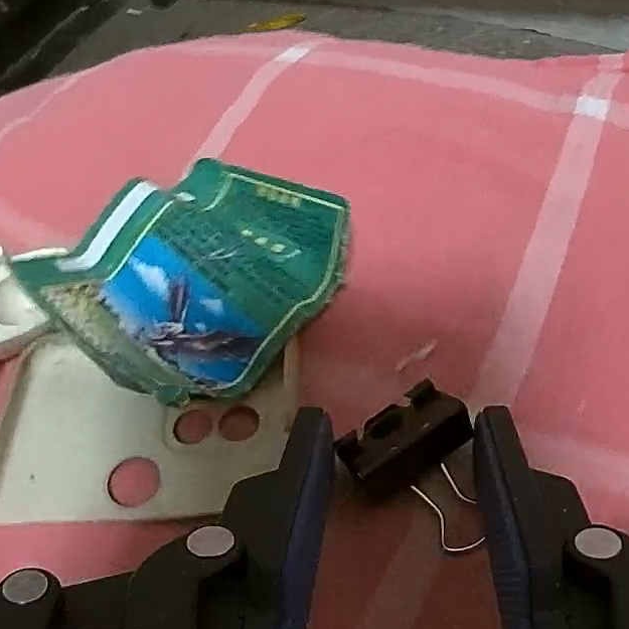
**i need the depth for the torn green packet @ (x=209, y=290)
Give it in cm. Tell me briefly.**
Somewhere near 14.0 cm.

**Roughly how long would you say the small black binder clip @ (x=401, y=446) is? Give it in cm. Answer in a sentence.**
It's 2.6 cm long.

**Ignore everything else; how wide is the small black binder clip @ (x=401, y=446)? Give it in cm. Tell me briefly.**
Looks like 1.5 cm.

